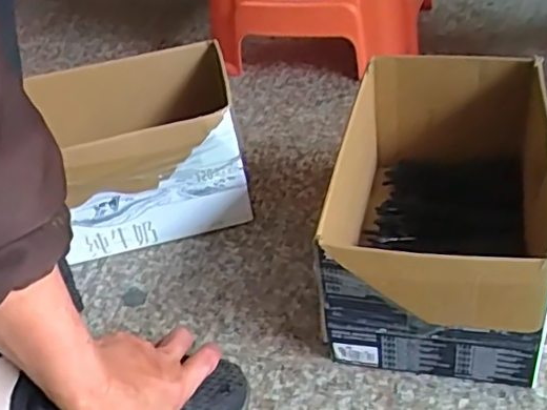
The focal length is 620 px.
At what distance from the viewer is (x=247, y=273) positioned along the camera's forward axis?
620 mm

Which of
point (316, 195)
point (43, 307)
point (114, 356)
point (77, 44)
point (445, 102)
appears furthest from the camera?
point (77, 44)

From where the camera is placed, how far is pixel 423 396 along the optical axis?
48.4 centimetres

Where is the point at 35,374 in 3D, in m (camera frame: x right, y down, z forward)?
(-0.140, 0.100, 0.375)

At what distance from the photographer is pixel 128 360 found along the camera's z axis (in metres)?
0.434

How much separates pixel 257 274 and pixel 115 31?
68.1 cm

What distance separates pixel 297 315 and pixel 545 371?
21.4 cm

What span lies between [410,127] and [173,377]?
1.185 feet

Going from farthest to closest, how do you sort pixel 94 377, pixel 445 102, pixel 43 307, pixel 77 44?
pixel 77 44
pixel 445 102
pixel 94 377
pixel 43 307

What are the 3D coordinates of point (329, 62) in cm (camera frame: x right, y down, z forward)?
(8.2, -20.7, 90.5)

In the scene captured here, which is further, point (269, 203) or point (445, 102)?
point (269, 203)

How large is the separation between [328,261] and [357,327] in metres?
0.076

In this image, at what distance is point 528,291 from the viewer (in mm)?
406

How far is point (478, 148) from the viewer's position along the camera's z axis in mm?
633

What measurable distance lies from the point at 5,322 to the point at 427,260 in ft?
0.833

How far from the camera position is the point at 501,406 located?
46.8 centimetres

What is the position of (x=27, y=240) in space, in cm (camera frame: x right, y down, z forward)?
(-12.1, 1.7, 31.6)

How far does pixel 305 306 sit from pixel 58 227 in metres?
0.287

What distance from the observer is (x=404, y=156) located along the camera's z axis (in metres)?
0.676

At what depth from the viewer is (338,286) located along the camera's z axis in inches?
18.02

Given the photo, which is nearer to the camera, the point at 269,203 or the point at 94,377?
the point at 94,377

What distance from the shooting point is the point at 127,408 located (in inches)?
16.07

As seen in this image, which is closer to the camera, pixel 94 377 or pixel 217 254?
pixel 94 377
